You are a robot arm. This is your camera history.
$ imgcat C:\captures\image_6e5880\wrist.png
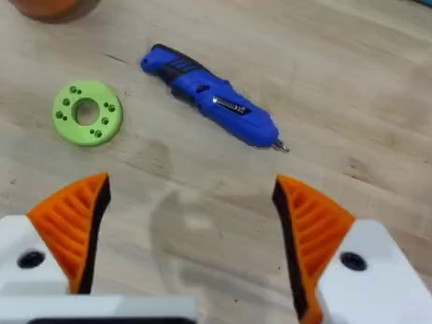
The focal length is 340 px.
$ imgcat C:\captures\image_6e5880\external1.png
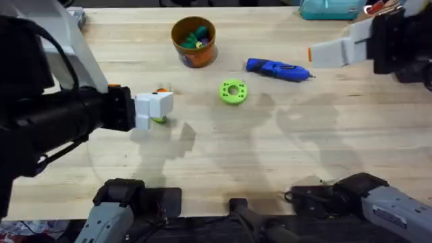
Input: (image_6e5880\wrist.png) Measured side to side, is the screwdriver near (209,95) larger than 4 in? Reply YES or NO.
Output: NO
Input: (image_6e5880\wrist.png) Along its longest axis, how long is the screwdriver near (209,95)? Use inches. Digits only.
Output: 8.6
